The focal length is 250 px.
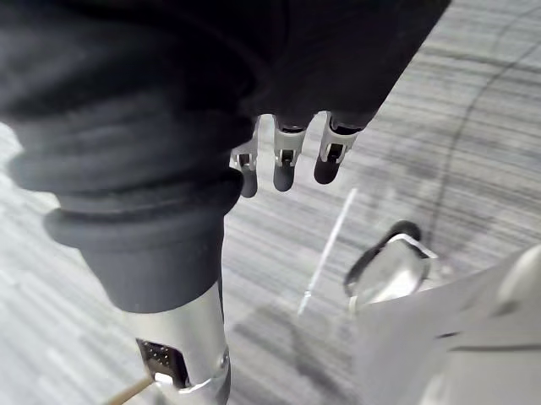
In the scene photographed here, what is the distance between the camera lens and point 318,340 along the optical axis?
55.3 cm

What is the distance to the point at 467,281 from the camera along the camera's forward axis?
188 mm

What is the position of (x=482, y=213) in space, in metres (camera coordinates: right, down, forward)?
(0.424, 0.003, 0.493)

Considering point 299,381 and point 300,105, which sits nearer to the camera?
point 300,105

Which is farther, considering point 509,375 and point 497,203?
point 497,203

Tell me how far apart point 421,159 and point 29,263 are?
4.064 ft

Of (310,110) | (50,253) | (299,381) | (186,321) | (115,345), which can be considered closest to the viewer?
(186,321)

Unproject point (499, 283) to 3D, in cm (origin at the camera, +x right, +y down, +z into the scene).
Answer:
(13.9, 4.2, 14.9)

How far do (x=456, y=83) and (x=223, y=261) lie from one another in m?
0.65

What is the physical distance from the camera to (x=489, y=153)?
0.50 meters

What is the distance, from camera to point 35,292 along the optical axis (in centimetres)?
87.2

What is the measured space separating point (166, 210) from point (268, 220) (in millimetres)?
575

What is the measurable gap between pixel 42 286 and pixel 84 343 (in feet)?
0.87

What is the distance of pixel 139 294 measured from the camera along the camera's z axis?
0.06 m

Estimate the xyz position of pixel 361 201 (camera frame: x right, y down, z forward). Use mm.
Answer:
(217, -24, 563)

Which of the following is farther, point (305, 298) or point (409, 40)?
point (305, 298)

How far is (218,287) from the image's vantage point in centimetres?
7.2

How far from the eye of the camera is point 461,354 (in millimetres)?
148

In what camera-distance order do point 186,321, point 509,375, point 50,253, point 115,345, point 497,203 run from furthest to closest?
point 50,253 > point 115,345 > point 497,203 > point 509,375 > point 186,321

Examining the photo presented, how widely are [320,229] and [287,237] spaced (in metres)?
0.08

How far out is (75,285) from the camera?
0.81 m

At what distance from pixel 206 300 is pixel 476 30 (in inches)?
30.57

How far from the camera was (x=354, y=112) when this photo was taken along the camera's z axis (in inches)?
3.83
